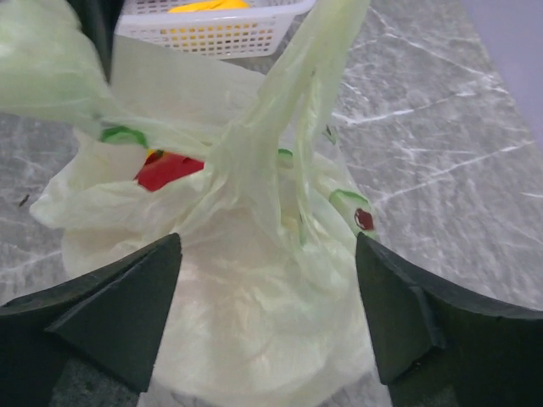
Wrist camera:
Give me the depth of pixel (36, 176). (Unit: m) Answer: Depth: 0.369 m.
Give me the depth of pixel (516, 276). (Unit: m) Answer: Depth: 0.391 m.
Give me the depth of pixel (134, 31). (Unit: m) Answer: Depth: 0.353 m.
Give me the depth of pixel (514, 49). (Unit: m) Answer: Depth: 0.486 m.
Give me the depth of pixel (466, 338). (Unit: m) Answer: Depth: 0.061 m.
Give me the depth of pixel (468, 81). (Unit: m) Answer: Depth: 0.496 m.
